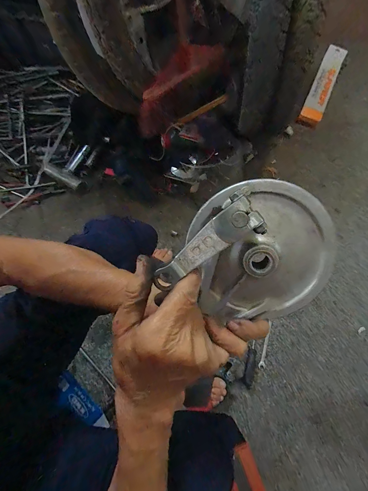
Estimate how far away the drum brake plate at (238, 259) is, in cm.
22.2
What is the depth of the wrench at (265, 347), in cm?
71.6
